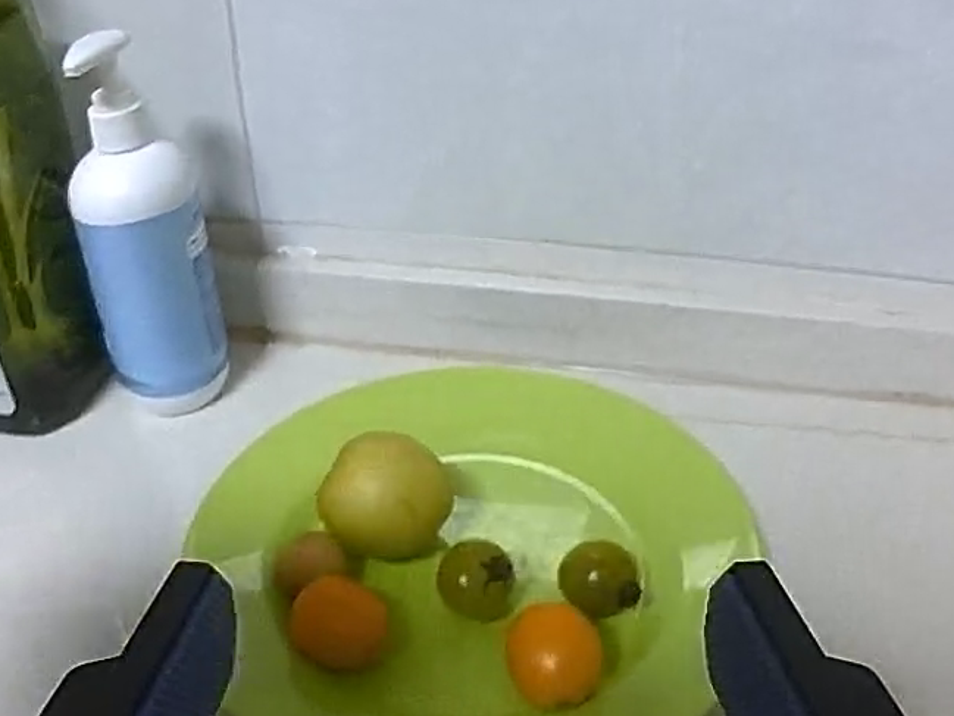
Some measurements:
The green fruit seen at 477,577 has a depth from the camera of 31 centimeters.
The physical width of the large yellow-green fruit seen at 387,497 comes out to 5 centimeters.
